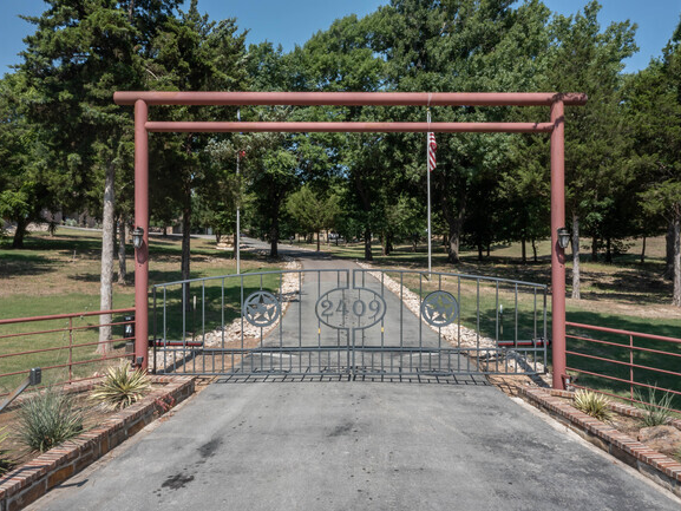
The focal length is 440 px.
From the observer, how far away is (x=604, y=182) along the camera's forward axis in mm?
20208

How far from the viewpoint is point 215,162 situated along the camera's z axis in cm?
1495

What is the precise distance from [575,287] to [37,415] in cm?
2228

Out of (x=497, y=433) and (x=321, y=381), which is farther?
(x=321, y=381)

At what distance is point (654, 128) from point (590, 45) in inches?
197

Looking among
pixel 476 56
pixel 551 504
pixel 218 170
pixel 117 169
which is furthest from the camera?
pixel 476 56

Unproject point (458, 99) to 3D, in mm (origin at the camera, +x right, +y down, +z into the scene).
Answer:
(1908, -2526, 7173)

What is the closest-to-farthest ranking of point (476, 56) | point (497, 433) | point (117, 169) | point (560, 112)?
point (497, 433) < point (560, 112) < point (117, 169) < point (476, 56)

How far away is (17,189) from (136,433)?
34.2m

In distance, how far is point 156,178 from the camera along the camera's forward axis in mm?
13225

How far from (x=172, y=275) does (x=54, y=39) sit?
713 inches

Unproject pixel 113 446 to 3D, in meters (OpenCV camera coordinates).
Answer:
(-2.75, 2.32, 5.27)

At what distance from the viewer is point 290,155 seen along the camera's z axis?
34.5 metres

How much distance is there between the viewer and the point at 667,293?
24697mm

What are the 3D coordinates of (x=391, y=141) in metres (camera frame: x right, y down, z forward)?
(3.59, -8.14, 31.34)

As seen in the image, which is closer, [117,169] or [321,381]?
[321,381]

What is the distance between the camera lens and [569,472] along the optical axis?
478 centimetres

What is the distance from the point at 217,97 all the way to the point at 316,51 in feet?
114

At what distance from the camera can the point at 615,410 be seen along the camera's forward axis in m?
6.46

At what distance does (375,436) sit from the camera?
5.56 m

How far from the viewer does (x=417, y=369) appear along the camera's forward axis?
27.3 ft

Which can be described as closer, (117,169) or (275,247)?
(117,169)

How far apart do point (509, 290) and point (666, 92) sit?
1157 centimetres
